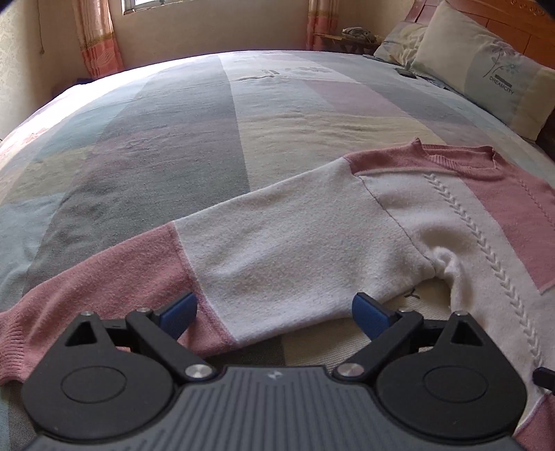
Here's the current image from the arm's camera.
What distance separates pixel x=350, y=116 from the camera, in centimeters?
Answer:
39.8 cm.
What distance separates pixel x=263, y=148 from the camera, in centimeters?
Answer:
30.1 cm.
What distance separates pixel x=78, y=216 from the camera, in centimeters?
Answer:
22.3 cm.
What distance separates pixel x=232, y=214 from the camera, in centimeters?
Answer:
21.6 cm.
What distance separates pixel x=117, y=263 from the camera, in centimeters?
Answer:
17.5 cm.
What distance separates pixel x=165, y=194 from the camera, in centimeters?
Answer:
24.3 cm.
